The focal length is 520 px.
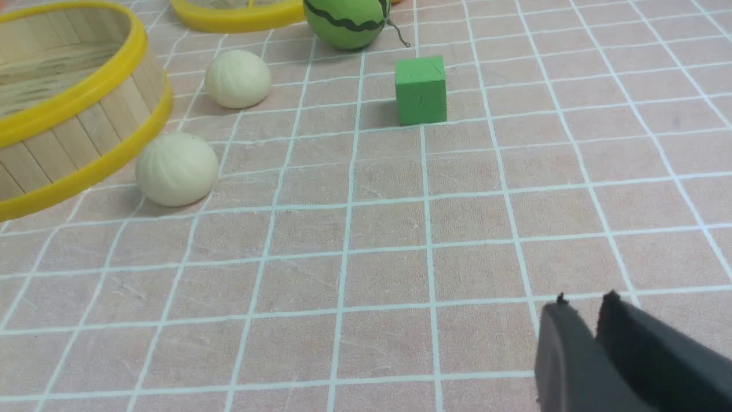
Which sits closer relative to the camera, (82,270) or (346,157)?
(82,270)

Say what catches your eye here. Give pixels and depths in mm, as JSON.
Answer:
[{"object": "basket", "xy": [83, 135], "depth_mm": 372}]

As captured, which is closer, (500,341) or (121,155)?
(500,341)

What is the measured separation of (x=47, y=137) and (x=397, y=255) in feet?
0.816

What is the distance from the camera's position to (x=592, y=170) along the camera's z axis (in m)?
0.323

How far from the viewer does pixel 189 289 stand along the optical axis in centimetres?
30.2

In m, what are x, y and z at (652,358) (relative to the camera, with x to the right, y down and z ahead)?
(0.047, 0.025, 0.085)

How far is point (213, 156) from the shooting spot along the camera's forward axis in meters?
0.359

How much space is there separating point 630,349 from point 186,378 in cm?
22.5

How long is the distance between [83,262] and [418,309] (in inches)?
8.37

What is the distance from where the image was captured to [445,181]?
1.103 ft

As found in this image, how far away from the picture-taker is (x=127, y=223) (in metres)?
0.351

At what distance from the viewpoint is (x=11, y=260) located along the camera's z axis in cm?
34.2

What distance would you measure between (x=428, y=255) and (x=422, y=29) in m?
0.283

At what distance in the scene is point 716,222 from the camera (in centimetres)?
28.0

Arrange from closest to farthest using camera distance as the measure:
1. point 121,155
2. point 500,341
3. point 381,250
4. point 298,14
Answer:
point 500,341, point 381,250, point 121,155, point 298,14

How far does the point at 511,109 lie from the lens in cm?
38.3

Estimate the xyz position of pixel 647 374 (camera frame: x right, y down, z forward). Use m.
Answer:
(0.045, 0.027, 0.083)
